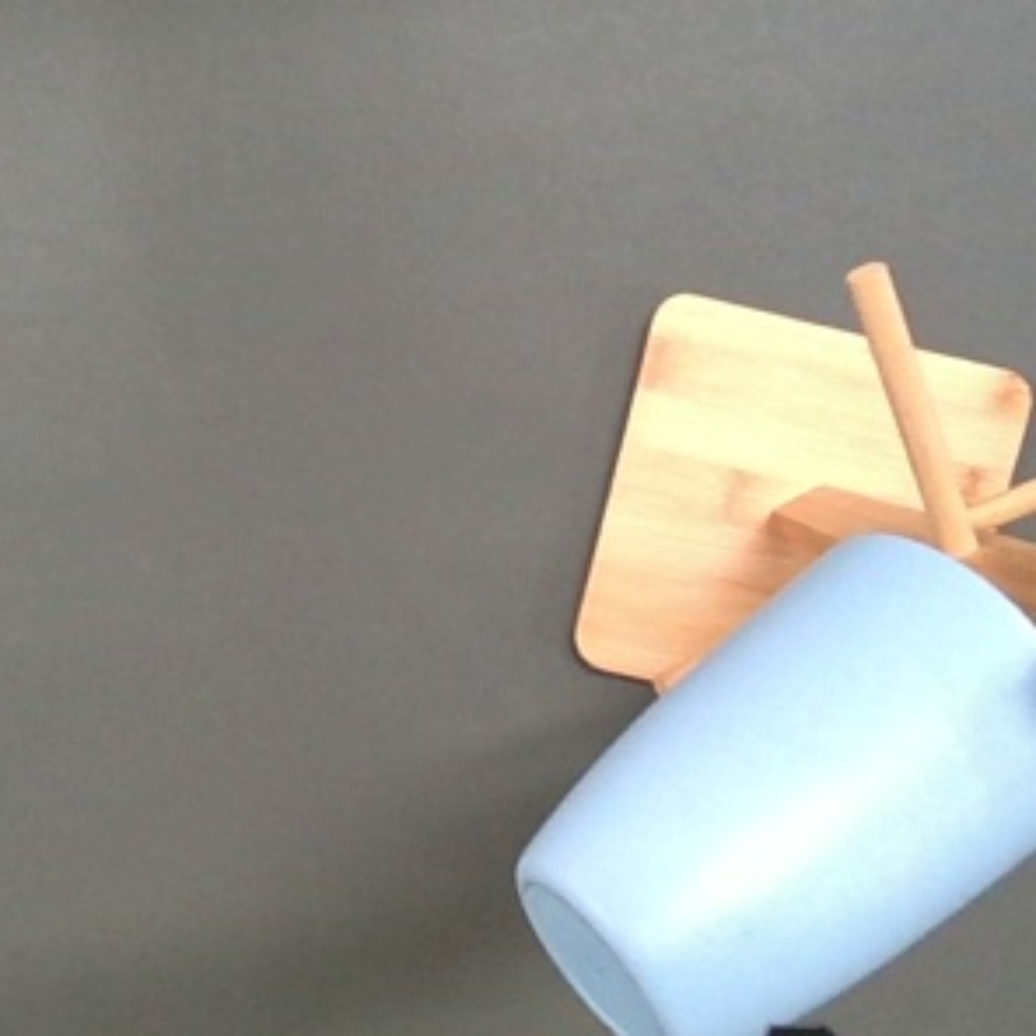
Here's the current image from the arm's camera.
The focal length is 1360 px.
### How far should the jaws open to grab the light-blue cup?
72 millimetres.

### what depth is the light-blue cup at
270 millimetres.

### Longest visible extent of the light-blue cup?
123 millimetres.

